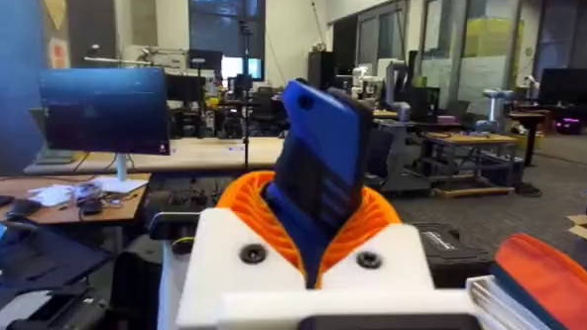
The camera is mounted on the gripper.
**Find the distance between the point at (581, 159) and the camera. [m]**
5.281 m, roughly.

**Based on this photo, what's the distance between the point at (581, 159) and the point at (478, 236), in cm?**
Close to 378.1 cm.

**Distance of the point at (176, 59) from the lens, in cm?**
Maybe 483.6 cm.

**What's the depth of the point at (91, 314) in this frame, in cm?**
I'd say 32.2 cm.

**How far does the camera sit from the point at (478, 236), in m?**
The camera is 2.865 m from the point at (478, 236).

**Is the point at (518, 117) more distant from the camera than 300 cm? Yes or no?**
yes

